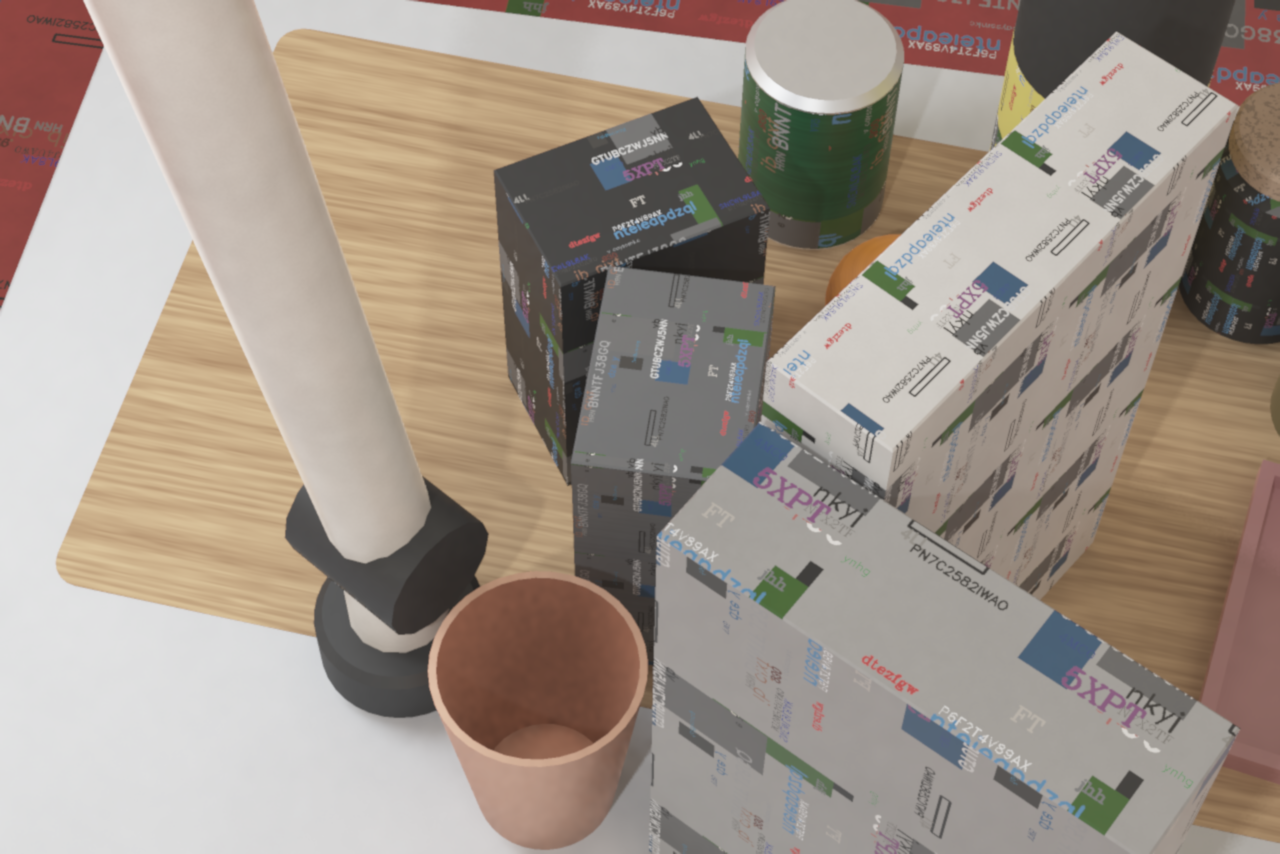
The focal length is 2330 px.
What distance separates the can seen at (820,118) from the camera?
Approximately 1066 millimetres.

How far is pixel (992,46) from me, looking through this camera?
Approximately 2150 millimetres.

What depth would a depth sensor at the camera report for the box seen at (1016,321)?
Approximately 758 millimetres.

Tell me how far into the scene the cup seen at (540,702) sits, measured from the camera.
Approximately 992 millimetres.

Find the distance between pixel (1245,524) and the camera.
Approximately 1058 millimetres.

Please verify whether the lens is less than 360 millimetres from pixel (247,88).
No.

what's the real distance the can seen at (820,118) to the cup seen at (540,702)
Approximately 297 millimetres.

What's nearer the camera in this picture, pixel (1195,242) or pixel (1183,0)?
Pixel (1183,0).

